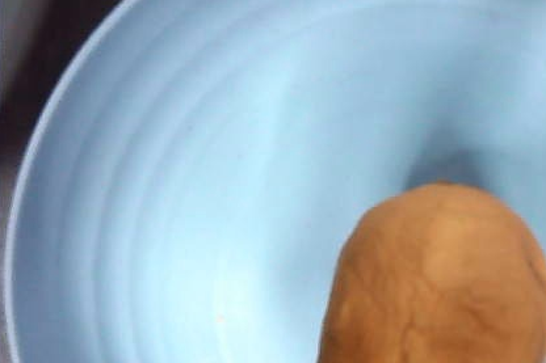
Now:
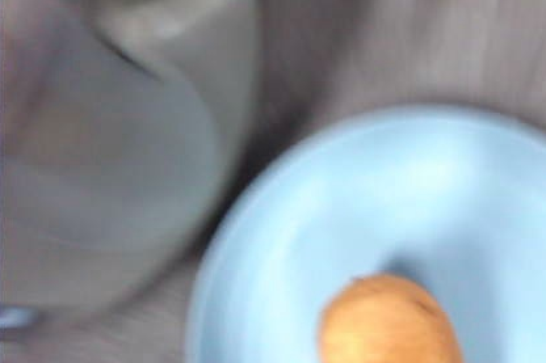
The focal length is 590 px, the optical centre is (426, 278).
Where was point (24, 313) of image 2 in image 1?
out of view
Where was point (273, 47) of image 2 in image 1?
out of view
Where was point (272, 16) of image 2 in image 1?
out of view
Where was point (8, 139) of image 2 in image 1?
out of view
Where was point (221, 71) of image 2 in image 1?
out of view
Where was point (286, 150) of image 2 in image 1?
out of view
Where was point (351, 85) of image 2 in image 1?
out of view
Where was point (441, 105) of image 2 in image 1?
out of view
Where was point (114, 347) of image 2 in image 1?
out of view
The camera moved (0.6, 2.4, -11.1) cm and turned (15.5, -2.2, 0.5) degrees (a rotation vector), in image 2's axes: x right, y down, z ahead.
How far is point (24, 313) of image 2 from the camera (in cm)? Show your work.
Match in image 1: out of view, so can't triangulate
Depth ≈ 19.8 cm
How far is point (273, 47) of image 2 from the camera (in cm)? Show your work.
Match in image 1: out of view, so can't triangulate
Depth ≈ 27.4 cm
